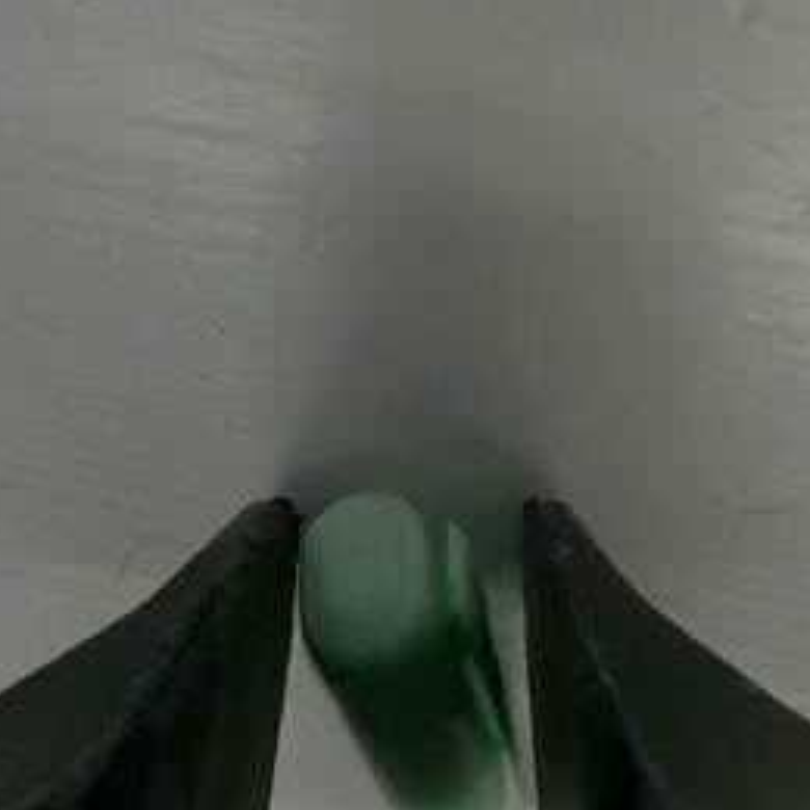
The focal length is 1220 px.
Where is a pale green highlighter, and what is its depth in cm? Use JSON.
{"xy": [394, 612], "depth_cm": 13.1}
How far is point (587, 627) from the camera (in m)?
0.103
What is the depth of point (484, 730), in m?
0.141
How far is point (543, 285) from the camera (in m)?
0.137
